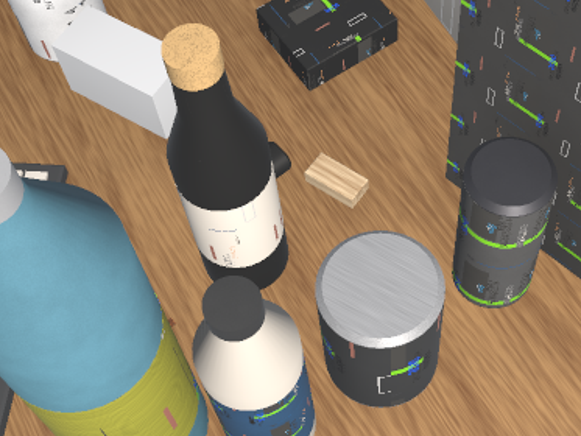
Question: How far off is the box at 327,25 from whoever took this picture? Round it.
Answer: 79 centimeters

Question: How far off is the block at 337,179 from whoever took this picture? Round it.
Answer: 74 centimeters

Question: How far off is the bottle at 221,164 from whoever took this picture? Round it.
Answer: 59 centimeters

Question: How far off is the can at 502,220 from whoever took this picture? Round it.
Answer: 59 centimeters

